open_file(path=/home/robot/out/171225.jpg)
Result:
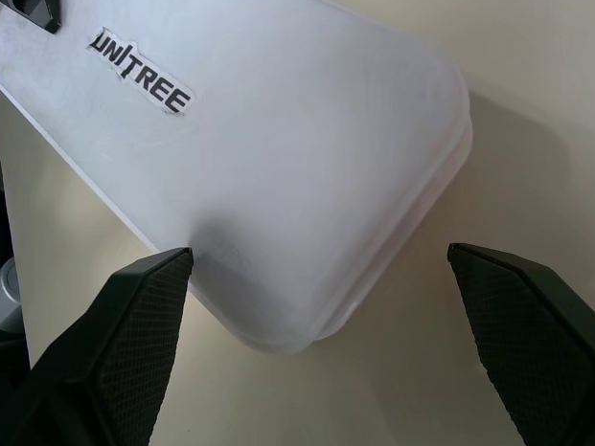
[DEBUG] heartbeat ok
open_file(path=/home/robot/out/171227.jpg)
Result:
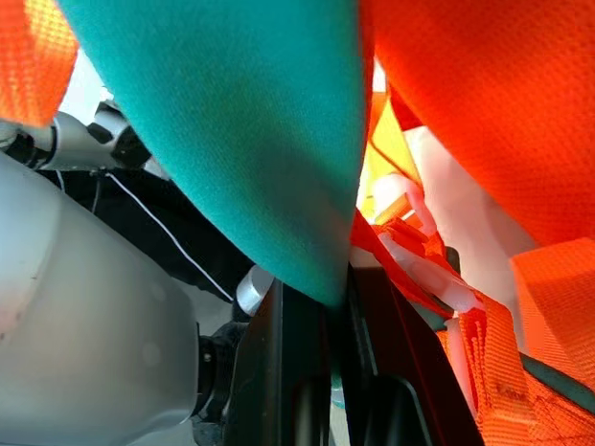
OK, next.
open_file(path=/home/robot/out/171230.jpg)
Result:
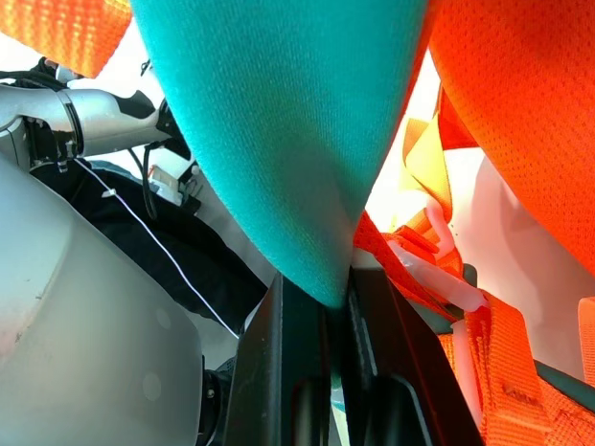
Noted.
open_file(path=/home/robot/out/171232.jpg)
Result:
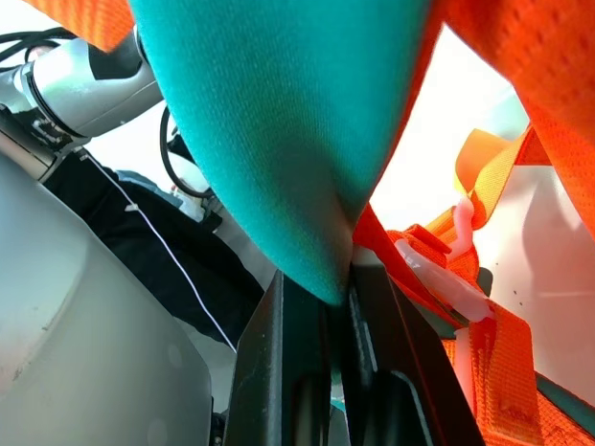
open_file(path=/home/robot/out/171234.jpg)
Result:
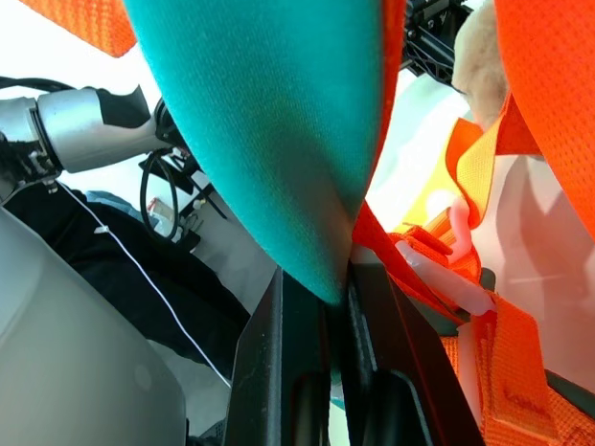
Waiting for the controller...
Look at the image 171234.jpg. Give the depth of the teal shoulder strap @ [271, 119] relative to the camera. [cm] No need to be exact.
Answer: Around 6 centimeters.
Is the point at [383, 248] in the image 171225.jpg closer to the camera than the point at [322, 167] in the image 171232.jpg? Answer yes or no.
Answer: No.
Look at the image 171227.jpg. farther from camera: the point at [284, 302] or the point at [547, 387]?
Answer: The point at [547, 387].
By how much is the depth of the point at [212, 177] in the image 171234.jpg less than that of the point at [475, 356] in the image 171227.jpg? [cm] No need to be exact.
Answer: 4 centimeters.
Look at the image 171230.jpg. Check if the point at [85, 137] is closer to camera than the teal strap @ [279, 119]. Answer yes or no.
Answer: No.
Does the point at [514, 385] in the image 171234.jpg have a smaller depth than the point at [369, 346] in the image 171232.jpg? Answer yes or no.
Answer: No.
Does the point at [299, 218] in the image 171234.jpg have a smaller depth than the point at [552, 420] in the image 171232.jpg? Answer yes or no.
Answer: Yes.
